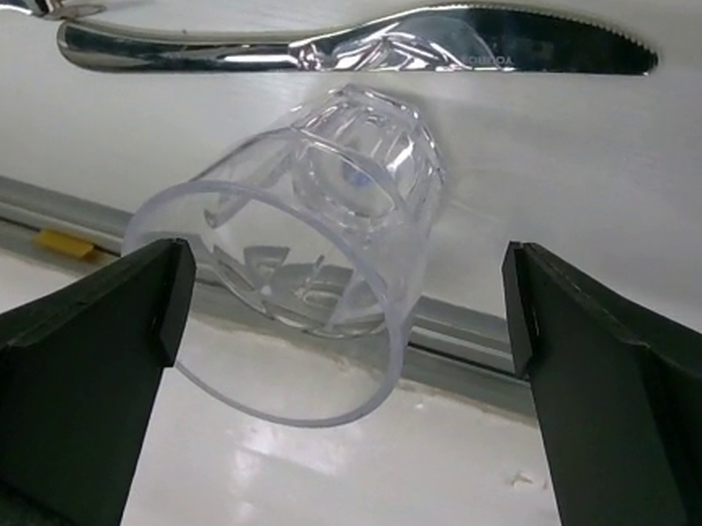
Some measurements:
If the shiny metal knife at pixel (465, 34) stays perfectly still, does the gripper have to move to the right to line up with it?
yes
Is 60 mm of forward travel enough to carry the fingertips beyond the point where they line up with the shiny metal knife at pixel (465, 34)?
no
